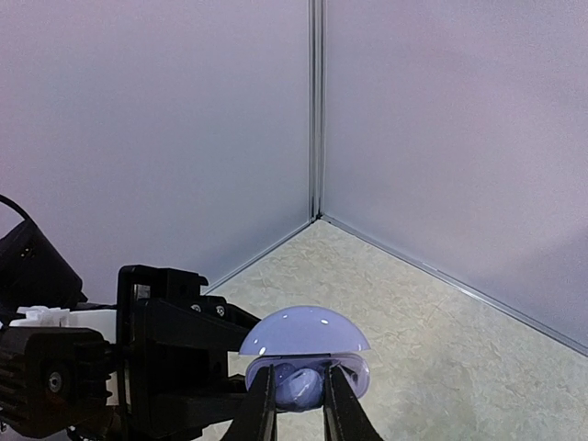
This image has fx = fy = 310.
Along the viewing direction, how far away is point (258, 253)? around 86.4 centimetres
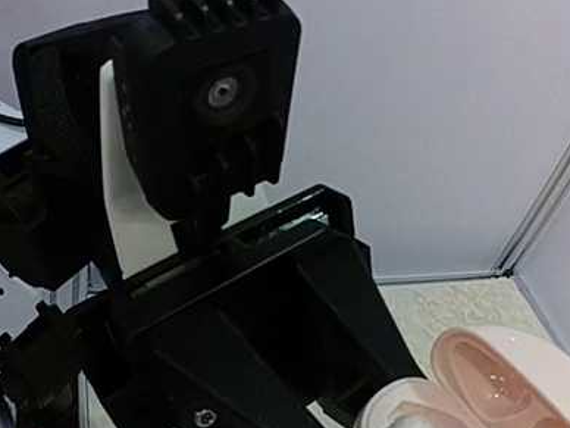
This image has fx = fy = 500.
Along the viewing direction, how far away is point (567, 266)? around 75.2 centimetres
